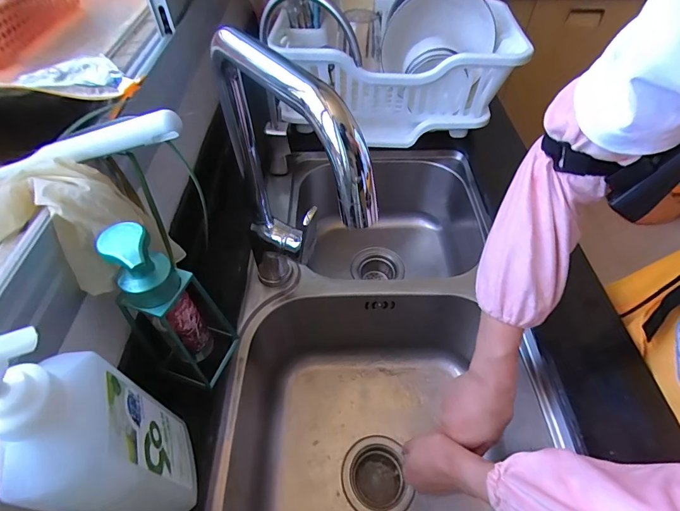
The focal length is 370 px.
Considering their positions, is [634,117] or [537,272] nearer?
[634,117]

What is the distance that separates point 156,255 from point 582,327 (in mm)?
503

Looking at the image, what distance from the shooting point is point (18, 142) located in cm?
41.0

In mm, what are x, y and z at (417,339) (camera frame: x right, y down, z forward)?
(136, 147, 658)

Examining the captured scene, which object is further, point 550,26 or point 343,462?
point 550,26

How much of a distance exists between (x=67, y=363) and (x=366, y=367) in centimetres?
48.5

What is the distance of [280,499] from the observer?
1.743 feet

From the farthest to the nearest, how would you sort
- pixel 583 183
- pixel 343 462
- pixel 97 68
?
pixel 343 462 > pixel 97 68 > pixel 583 183

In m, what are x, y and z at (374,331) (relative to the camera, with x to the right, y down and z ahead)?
(0.061, 0.134, 0.660)

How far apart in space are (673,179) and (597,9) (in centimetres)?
177.0

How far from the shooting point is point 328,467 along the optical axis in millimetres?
572

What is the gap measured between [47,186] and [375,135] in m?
0.541

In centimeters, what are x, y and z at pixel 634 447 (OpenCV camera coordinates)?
(33.3, 21.7, 42.3)

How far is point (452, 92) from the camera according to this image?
68.2 centimetres

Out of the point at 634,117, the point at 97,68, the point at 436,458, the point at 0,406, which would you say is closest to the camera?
the point at 0,406

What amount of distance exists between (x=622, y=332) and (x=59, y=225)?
0.619m

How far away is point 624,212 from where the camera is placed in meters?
0.328

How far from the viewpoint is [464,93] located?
68.7 centimetres

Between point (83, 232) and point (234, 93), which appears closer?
point (83, 232)

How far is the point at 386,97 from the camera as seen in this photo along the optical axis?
0.744m

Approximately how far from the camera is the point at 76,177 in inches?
11.92

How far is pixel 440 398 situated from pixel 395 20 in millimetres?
653

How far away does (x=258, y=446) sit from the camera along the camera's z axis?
22.12 inches
